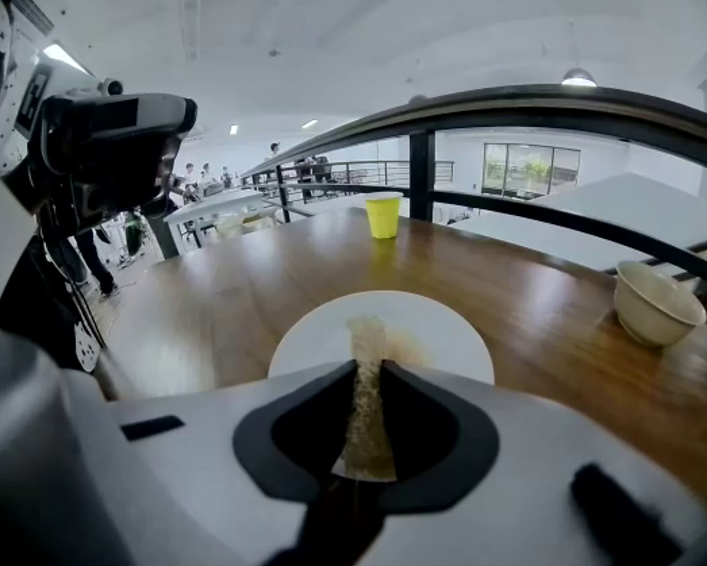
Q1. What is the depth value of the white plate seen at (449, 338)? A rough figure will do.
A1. 147 millimeters

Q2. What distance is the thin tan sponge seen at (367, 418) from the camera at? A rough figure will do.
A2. 103 millimeters

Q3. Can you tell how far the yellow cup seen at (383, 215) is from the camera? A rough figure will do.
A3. 344 millimeters

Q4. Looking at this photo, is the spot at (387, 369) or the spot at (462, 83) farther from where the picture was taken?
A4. the spot at (462, 83)

